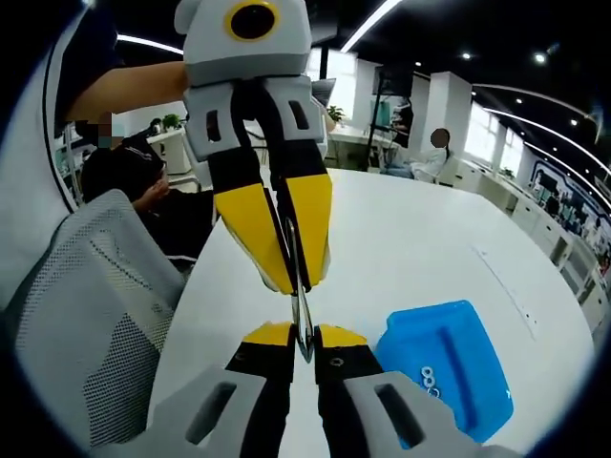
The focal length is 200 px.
point <372, 123> z-depth (inches): 64
farther target (point <452, 315>, point <215, 361>): point <452, 315>
point <311, 305> depth (from camera) (inches): 9
camera range to point <212, 215> (inches): 31
nearer to lens (point <214, 394> / point <207, 312>): point <214, 394>
3D dist point <212, 215> to point <215, 361> (inches): 29
